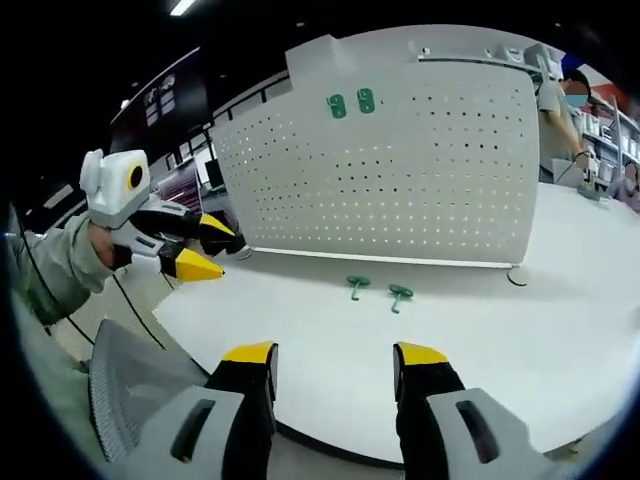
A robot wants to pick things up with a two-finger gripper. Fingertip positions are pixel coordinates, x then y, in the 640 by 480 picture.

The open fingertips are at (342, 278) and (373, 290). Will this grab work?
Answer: Yes

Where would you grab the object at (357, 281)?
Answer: [[352, 274], [367, 293]]

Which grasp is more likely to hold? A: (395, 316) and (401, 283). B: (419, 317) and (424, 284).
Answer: A

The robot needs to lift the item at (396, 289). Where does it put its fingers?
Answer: [[380, 308], [411, 286]]

